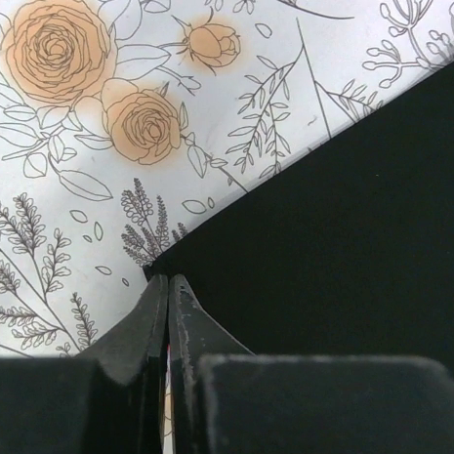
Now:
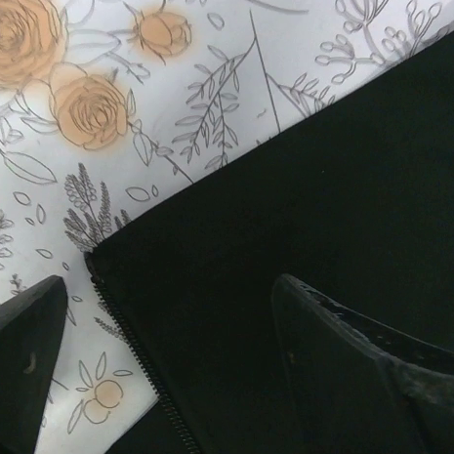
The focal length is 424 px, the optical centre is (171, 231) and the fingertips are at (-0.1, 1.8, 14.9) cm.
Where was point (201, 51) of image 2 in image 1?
[251, 61]
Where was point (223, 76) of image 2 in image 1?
[273, 85]
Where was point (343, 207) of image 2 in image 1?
[396, 210]
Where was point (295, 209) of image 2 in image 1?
[349, 214]
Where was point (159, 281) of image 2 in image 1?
[220, 292]
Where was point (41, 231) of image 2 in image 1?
[99, 248]
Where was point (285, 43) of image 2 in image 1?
[332, 50]
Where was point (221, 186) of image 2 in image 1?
[275, 195]
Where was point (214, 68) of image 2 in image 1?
[264, 78]
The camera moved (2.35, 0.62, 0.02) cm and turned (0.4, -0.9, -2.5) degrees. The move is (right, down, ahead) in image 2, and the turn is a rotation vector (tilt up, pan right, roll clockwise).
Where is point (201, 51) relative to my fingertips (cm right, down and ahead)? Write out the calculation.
Match in image 1: (251, 61)
Lens distortion: small
Without the rotation = (251, 61) rotated by (-0.4, 0.9, 2.5) degrees = (265, 68)
Shift in x = 265 − 201 = 64 px
Pixels from centre = 265 − 171 = 94 px
Depth = (focal length × move right − pixels from centre × move ahead) / shift = (424 × 2.35 − 94 × 0.02) / 64 = (996.4 − 1.88) / 64 = 994.52 / 64 = 15.5 cm
Right of the camera = (x − centre x) × depth / focal length = (201 − 171) × 15.5 / 424 = 1.1 cm
Down from the camera = (y − centre y) × depth / focal length = (51 − 231) × 15.5 / 424 = -6.6 cm
From the fingertips = (right, down, depth) − fingertips = (1.1, -6.6, 15.5) − (-0.1, 1.8, 14.9) = (1.2, -8.4, 0.6) cm
Between the fingers? no
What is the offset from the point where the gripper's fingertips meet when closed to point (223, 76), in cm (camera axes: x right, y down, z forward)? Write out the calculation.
Match in image 1: (273, 85)
Lens distortion: small
Without the rotation = (273, 85) rotated by (-0.4, 0.9, 2.5) degrees = (286, 92)
Shift in x = 286 − 223 = 63 px
Pixels from centre = 286 − 171 = 115 px
Depth = (focal length × move right − pixels from centre × move ahead) / shift = (424 × 2.35 − 115 × 0.02) / 63 = (996.4 − 2.3) / 63 = 994.1 / 63 = 15.8 cm
Right of the camera = (x − centre x) × depth / focal length = (223 − 171) × 15.8 / 424 = 1.9 cm
Down from the camera = (y − centre y) × depth / focal length = (76 − 231) × 15.8 / 424 = -5.8 cm
From the fingertips = (right, down, depth) − fingertips = (1.9, -5.8, 15.8) − (-0.1, 1.8, 14.9) = (2.0, -7.6, 0.9) cm
Between the fingers? no
